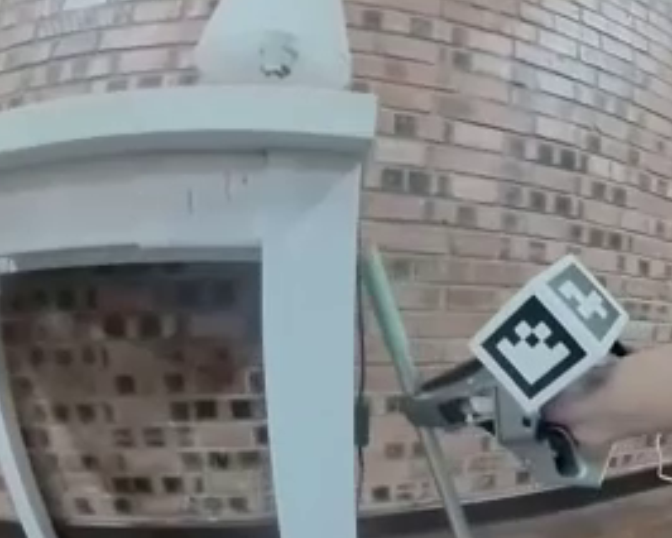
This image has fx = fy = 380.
- the point at column 600, row 41 distance from lens: 32.9 inches
- the point at column 360, row 44 distance from viewpoint: 31.9 inches
- nearer to lens (the point at column 584, row 458 / the point at column 605, row 339): the point at column 605, row 339
- depth at the point at column 521, row 205: 32.4 inches
- estimated depth of the point at column 610, row 433: 7.3 inches
- the point at column 579, row 334 depth estimate: 7.2 inches
- distance between the point at column 605, row 339 and the point at column 360, row 44: 32.4 inches
